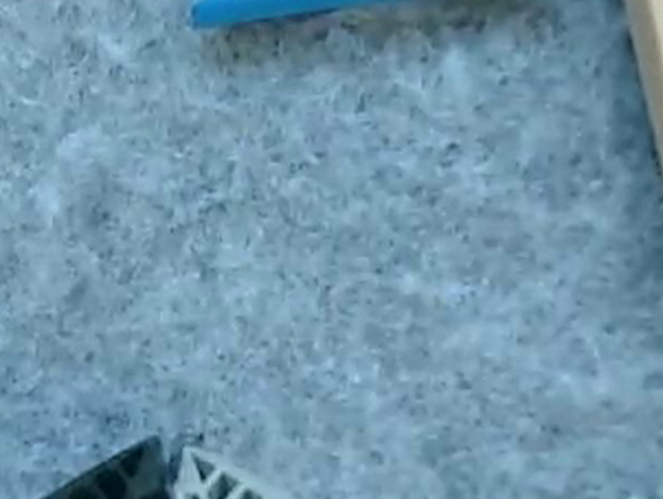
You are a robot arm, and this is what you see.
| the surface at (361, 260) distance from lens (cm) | 13.3 |
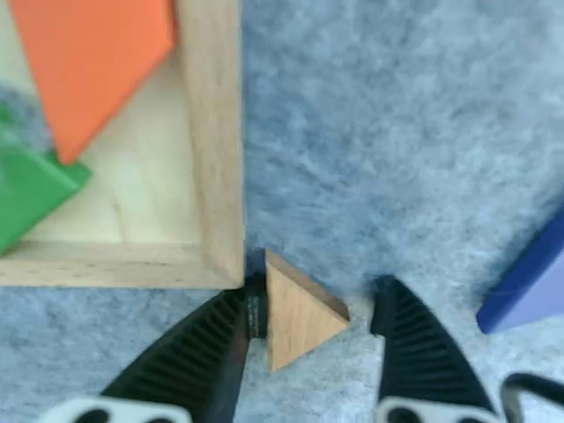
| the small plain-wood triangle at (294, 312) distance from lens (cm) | 10.6 |
